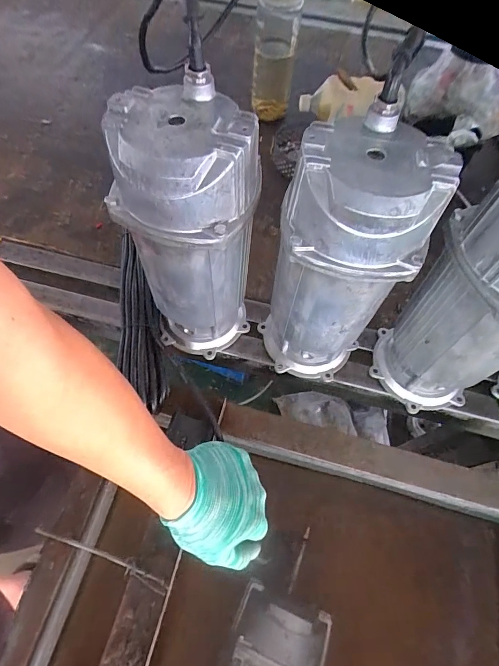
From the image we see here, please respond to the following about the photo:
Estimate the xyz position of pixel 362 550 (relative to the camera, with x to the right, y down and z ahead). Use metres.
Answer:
(0.168, 0.323, 0.543)

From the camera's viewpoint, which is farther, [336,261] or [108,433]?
[336,261]

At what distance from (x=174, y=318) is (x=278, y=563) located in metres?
0.389

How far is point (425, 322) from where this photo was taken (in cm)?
39.3

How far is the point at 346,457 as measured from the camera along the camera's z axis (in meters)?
0.464

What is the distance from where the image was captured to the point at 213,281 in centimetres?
37.3

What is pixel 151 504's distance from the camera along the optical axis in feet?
1.088

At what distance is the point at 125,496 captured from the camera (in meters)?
0.464

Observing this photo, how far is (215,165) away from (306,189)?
7.2 centimetres

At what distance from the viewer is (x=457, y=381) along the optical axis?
41.8 centimetres

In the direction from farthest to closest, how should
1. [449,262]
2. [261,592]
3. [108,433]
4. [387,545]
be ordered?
[387,545], [261,592], [449,262], [108,433]

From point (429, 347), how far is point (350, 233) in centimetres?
19.1

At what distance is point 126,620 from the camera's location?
1.234 ft

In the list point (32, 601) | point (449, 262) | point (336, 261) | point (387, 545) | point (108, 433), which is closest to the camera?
point (108, 433)

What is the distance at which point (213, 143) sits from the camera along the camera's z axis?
0.283 metres

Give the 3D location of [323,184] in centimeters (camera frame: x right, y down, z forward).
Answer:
(5.5, -11.0, 27.2)

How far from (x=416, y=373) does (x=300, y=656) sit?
0.370 metres

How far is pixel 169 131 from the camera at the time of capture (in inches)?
11.15

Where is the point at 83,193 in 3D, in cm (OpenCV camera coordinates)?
(-31.0, -26.0, 68.0)

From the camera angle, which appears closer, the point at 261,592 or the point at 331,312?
the point at 331,312

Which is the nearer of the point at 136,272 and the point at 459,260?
the point at 459,260

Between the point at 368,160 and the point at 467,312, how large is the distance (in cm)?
16.5

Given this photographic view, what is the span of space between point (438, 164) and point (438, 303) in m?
0.140
